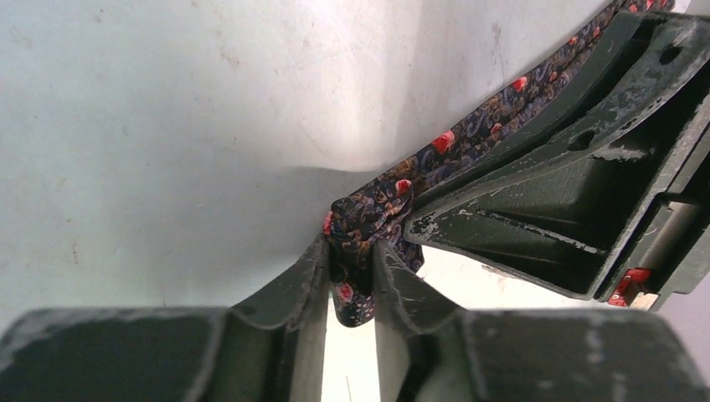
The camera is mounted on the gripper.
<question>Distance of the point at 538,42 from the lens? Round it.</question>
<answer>Roughly 25 centimeters from the viewpoint.</answer>
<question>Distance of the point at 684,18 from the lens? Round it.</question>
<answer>Roughly 12 centimeters from the viewpoint.</answer>
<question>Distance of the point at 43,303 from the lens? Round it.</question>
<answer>Roughly 10 centimeters from the viewpoint.</answer>
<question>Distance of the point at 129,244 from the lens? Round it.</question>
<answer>Roughly 11 centimeters from the viewpoint.</answer>
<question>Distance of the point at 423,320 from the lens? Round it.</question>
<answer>Roughly 7 centimeters from the viewpoint.</answer>
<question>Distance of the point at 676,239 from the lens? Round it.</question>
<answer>Roughly 13 centimeters from the viewpoint.</answer>
